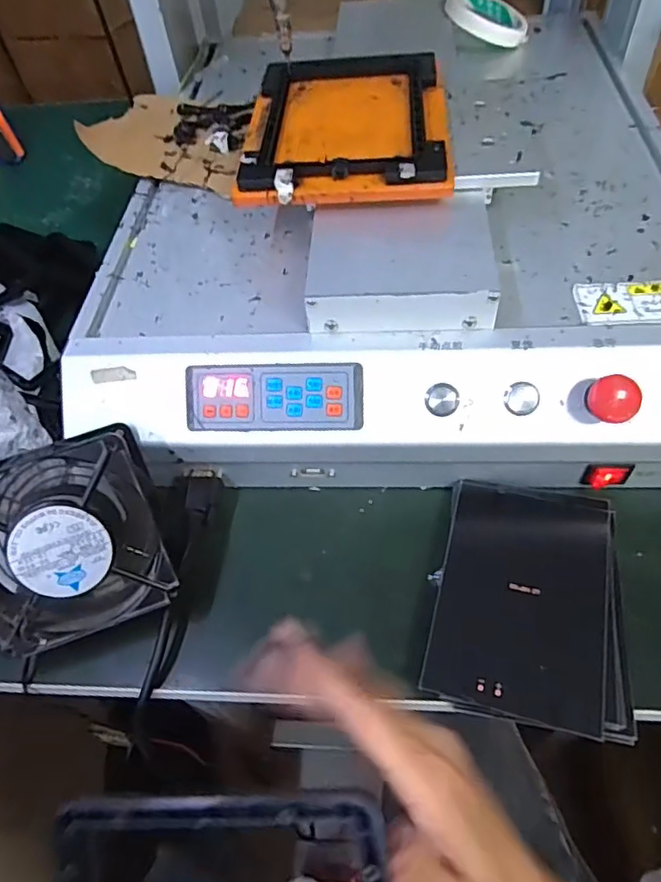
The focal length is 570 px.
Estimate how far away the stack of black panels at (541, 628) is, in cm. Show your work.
Edges: (528, 489), (528, 724)
Actual size ≈ 15.2 cm
Size in the image = 724 − 489 = 235 px
Distance from the camera = focal length × actual size ÷ size in the image = 570 × 15.2 ÷ 235 = 36.9 cm
